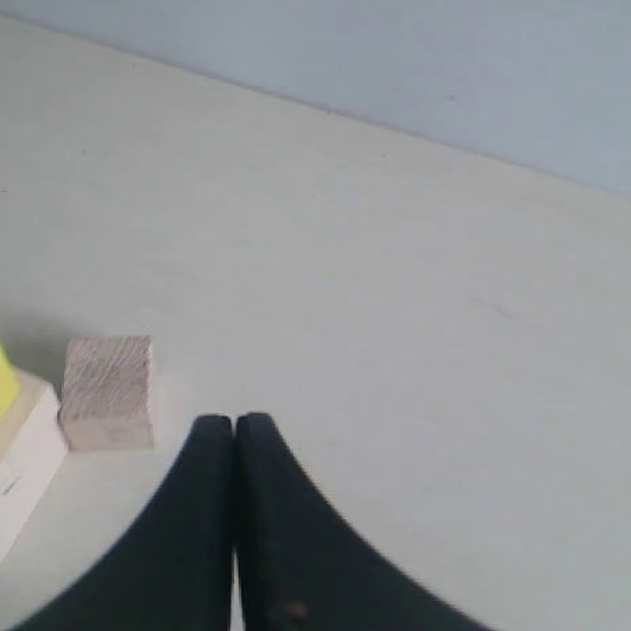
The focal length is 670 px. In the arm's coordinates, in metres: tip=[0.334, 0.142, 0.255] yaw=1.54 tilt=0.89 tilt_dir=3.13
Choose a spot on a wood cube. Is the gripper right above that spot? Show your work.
Wood cube: at (108, 371)
Going straight down, the gripper lands at: (227, 605)
Gap right in the picture ≈ -0.070 m
Gap up in the picture ≈ 0.118 m
Picture right, in the arm's axes = (cos(yaw), sin(yaw)) = (cos(1.54), sin(1.54)) = (0.031, 1.000)
Picture up, in the arm's axes = (-sin(yaw), cos(yaw)) = (-1.000, 0.031)
Move = gap right × picture right + gap up × picture up = -0.070 × (0.031, 1.000) + 0.118 × (-1.000, 0.031) = (-0.120, -0.066) m
Goal = tip + move = (0.334, 0.142) + (-0.120, -0.066) = (0.214, 0.076) m
Length of the move = √((-0.120)² + (-0.066)²) = 0.137 m
Lined up (within 0.02 m)? 0.137 ≥ 0.02, so no
